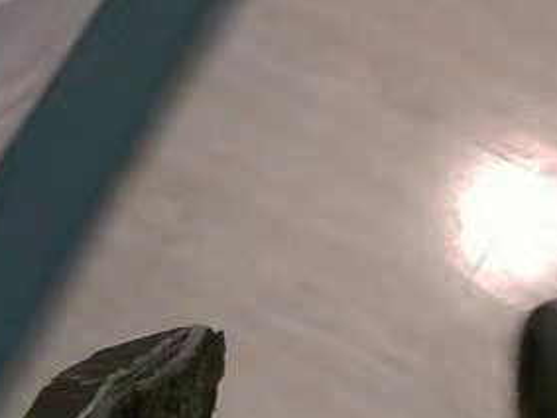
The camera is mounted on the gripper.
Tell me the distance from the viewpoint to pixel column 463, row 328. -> 25.6 in
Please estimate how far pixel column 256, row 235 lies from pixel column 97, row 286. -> 6.0 in
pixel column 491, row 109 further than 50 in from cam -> no
